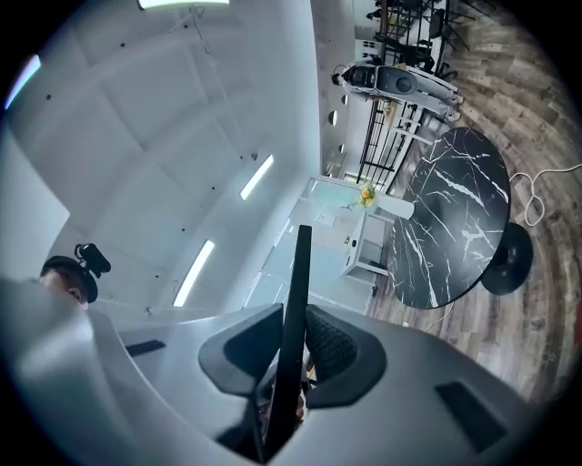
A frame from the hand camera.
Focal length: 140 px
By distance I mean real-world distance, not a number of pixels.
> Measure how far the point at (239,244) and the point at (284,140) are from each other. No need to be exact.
approximately 3.3 metres
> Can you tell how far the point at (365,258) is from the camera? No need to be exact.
approximately 2.9 metres
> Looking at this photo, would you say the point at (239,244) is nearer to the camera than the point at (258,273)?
no
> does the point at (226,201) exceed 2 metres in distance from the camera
yes
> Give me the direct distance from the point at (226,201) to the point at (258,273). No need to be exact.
approximately 1.9 metres
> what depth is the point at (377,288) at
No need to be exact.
approximately 2.4 metres
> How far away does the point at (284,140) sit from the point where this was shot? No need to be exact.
approximately 3.5 metres
